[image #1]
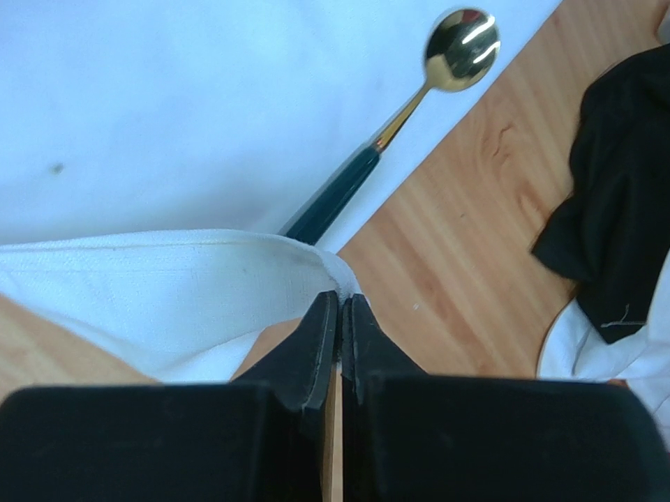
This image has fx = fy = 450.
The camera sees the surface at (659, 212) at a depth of 29 centimetres.
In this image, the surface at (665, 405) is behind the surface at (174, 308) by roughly 22 centimetres.
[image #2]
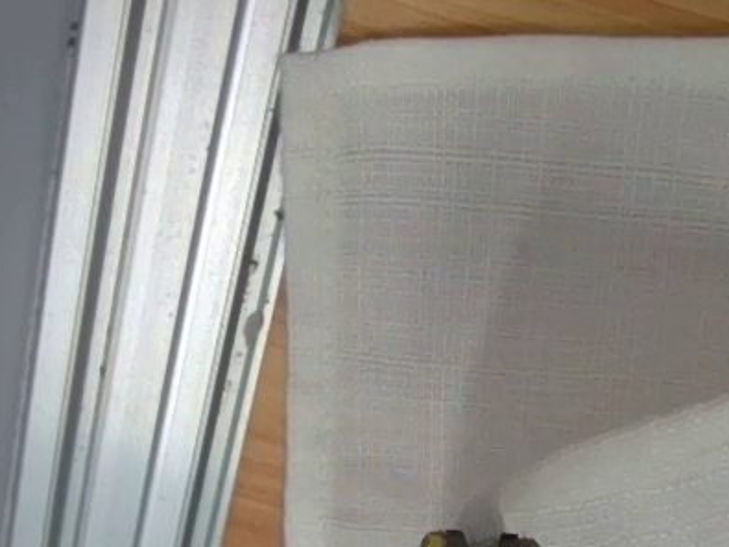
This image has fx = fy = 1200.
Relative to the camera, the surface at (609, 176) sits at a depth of 21 centimetres.
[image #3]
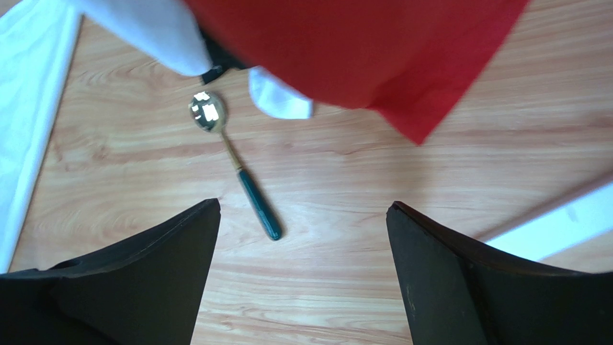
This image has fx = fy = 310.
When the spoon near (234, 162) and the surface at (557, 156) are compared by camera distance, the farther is the spoon near (234, 162).
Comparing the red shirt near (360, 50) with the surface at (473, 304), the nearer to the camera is the surface at (473, 304).
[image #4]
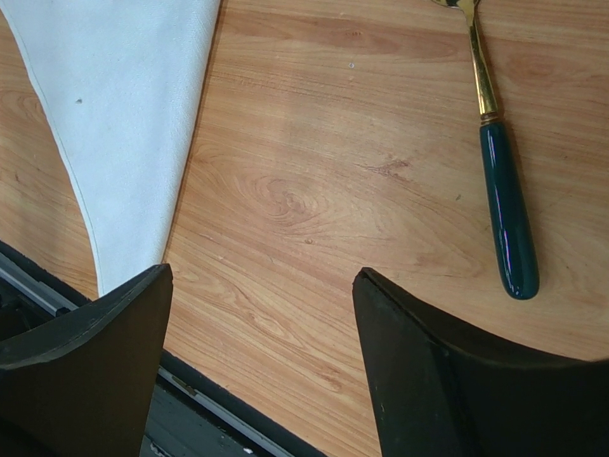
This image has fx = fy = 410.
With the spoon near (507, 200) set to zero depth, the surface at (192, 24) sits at 7 centimetres.
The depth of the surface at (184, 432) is 35 centimetres.
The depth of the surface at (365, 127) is 23 centimetres.
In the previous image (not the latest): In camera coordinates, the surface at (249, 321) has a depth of 35 centimetres.
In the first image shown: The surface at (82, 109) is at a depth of 19 centimetres.
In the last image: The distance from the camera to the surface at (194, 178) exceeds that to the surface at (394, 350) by 19 centimetres.
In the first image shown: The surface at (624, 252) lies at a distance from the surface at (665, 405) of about 18 centimetres.
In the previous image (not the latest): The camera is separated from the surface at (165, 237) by 10 centimetres.
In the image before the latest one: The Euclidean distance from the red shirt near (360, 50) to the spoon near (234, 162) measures 24 centimetres.
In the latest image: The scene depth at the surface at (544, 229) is 20 centimetres.
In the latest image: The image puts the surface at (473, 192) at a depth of 21 centimetres.
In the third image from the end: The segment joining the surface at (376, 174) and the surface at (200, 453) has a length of 7 centimetres.
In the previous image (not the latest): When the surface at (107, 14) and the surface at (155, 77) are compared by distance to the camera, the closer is the surface at (107, 14).
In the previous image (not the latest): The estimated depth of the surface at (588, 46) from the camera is 24 centimetres.
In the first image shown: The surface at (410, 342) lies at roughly 29 centimetres from the camera.
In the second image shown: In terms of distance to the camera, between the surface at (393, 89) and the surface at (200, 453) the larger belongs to the surface at (200, 453).
